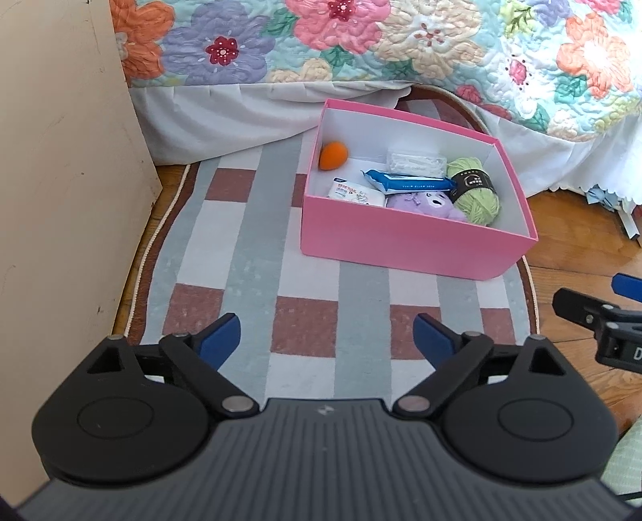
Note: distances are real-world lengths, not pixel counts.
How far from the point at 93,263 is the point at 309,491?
12.93 inches

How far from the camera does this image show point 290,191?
431 millimetres

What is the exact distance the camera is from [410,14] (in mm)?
294

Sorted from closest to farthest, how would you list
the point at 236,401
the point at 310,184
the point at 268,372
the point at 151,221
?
the point at 236,401 → the point at 268,372 → the point at 310,184 → the point at 151,221

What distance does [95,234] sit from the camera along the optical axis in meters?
0.256

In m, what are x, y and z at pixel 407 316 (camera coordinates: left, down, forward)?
(-0.100, 0.081, 0.345)

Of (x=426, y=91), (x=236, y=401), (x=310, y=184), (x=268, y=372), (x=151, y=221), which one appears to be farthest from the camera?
(x=426, y=91)

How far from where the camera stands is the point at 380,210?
287 millimetres

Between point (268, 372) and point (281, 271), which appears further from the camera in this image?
point (281, 271)

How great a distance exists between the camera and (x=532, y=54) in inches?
11.61

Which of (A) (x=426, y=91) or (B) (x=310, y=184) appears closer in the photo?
(B) (x=310, y=184)

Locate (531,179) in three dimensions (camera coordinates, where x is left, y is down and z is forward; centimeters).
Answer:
(-39.2, -13.2, 45.7)

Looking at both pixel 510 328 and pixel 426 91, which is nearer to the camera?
pixel 510 328

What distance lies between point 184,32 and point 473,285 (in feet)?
1.707

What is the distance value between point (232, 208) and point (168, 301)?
157mm

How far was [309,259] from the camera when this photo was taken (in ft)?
1.222

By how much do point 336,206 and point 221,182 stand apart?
223 millimetres

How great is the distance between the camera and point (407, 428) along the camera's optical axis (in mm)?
52

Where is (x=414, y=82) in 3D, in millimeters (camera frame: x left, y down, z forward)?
(-148, -273, 421)

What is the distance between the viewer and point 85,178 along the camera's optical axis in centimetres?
22.6

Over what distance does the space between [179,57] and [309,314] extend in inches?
14.91

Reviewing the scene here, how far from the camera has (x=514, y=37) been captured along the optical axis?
289mm

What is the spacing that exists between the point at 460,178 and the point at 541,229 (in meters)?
0.238
